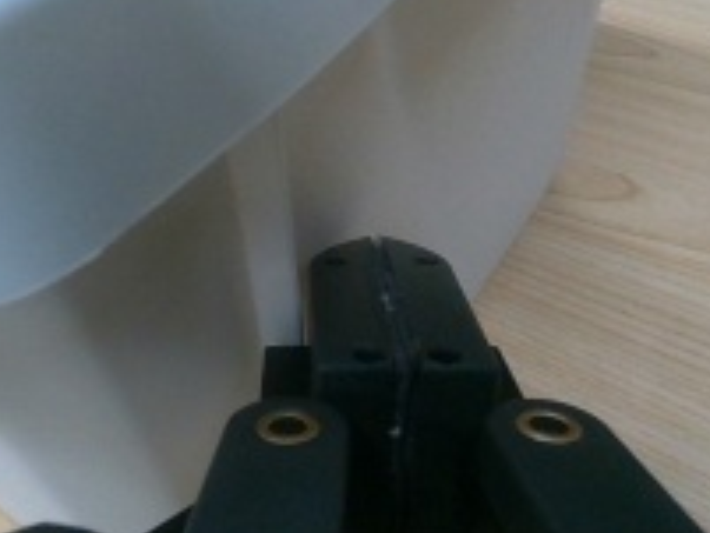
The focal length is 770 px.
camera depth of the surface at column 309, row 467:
6.6 centimeters
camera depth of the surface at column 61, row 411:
8.1 centimeters
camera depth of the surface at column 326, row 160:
9.5 centimeters
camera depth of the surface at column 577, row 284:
19.3 centimeters
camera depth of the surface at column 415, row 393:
7.7 centimeters
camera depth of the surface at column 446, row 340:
8.3 centimeters
